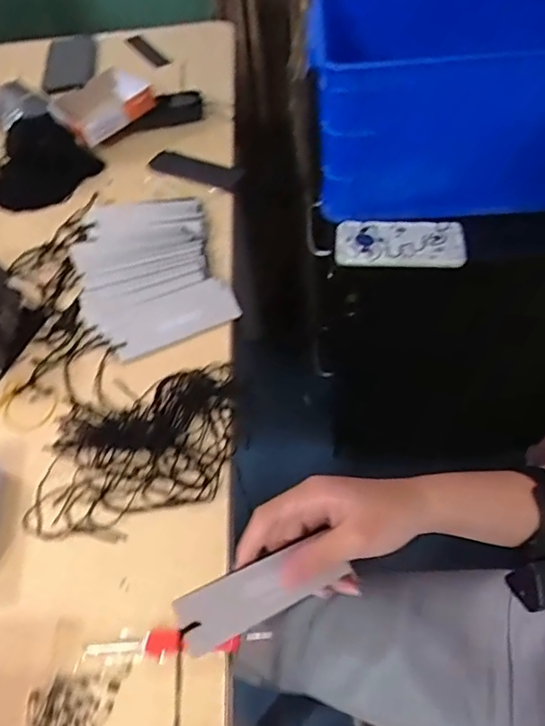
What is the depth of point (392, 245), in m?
0.732
